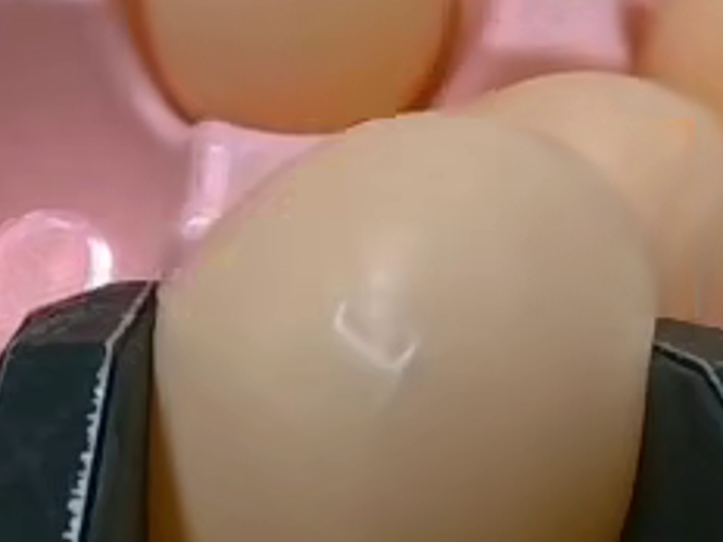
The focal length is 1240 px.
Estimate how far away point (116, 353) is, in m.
0.08
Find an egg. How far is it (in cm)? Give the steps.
Location: (403, 369)
Edge pixels: (158, 407), (641, 429)
Apparent size = √((641 - 158)² + (429 - 407)²) = 484 px
Actual size ≈ 3.3 cm
Depth = focal length · actual size / apparent size = 1240 · 3.3 / 484 = 8.5 cm
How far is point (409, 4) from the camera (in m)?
0.16
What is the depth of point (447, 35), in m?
0.16
